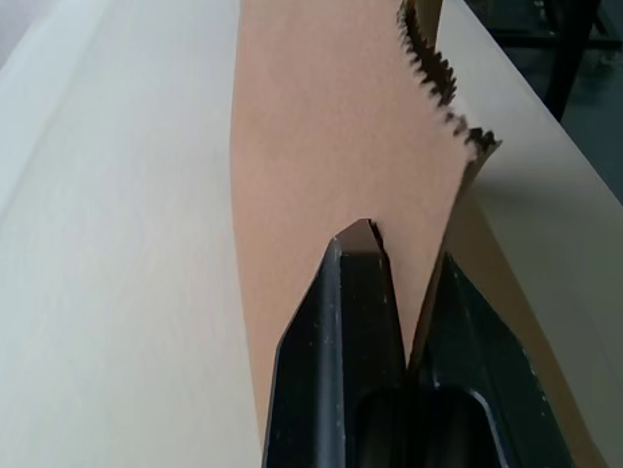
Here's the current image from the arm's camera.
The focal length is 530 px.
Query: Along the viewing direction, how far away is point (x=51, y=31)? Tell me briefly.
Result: Depth: 44.4 cm.
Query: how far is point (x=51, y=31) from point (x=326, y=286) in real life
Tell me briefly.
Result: Roughly 46.7 cm in a straight line.
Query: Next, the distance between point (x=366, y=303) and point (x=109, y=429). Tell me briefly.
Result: approx 16.9 cm
